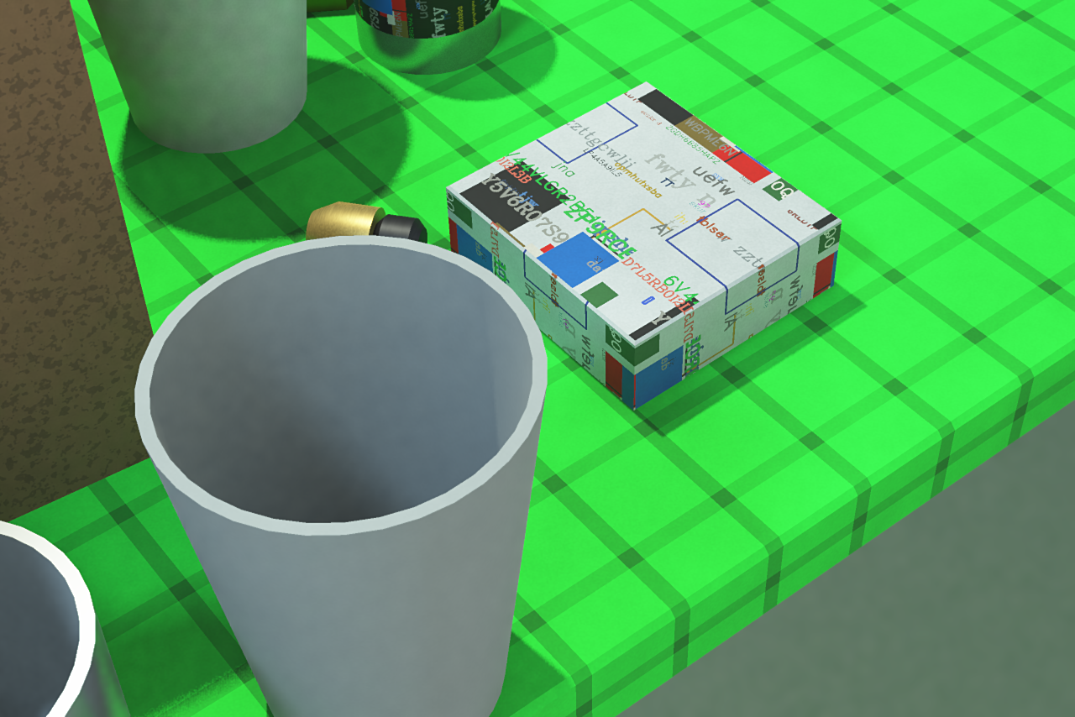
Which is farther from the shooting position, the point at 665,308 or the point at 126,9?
the point at 126,9

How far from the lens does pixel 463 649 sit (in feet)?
1.310

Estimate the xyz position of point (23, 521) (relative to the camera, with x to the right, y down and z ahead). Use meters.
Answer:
(-0.137, 0.043, 0.487)

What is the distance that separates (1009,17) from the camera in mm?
632

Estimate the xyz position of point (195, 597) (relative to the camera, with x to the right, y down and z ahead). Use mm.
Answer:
(-88, 61, 468)

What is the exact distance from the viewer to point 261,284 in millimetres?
402

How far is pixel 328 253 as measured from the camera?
0.404 m

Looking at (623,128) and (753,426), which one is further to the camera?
(623,128)

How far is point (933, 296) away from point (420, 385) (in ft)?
0.604

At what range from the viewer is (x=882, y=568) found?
1.422m

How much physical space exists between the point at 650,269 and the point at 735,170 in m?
0.050

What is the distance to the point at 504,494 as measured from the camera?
1.201 ft

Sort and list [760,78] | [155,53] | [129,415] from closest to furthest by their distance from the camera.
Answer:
[129,415] < [155,53] < [760,78]

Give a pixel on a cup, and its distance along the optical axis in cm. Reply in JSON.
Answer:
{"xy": [348, 435], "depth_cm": 43.7}

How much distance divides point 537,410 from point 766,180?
0.624ft

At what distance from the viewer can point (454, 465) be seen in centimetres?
43.5

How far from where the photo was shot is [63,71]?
410 millimetres

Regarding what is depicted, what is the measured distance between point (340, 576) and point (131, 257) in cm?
13.3
